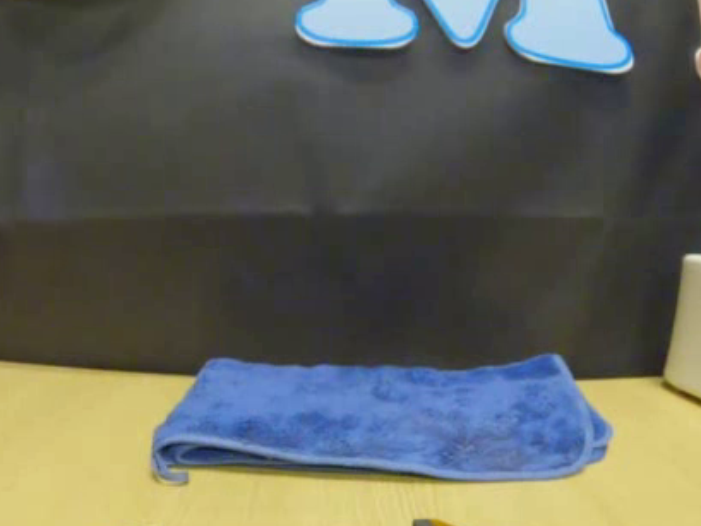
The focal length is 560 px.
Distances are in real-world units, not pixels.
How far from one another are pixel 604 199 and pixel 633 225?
0.051 m

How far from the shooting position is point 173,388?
52.2 centimetres

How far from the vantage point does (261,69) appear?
20.46 inches

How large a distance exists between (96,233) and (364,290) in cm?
28.6

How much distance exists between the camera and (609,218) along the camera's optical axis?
22.25 inches

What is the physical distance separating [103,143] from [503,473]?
1.659ft

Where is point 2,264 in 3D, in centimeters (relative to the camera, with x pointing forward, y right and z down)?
(52.2, -38.5, -0.5)

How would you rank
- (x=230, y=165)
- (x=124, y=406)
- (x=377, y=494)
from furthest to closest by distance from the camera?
(x=230, y=165) > (x=124, y=406) > (x=377, y=494)

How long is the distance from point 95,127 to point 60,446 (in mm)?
362

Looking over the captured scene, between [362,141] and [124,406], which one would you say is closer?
[124,406]

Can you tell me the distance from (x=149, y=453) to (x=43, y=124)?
1.330 feet

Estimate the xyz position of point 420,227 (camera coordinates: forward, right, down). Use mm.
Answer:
(548, 71, -42)

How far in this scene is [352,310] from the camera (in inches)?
21.83

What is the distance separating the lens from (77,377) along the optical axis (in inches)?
20.89

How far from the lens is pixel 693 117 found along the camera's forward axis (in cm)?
56.8

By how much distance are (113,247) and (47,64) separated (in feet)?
0.823

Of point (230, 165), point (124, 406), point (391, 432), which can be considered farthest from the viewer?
point (230, 165)

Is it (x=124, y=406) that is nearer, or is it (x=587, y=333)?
(x=124, y=406)

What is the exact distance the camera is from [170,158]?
0.521 metres

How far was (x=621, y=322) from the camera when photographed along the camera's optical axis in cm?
58.3

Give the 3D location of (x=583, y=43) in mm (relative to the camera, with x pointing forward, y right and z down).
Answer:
(544, 274, -287)

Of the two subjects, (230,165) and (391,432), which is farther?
(230,165)

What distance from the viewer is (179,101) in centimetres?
51.6
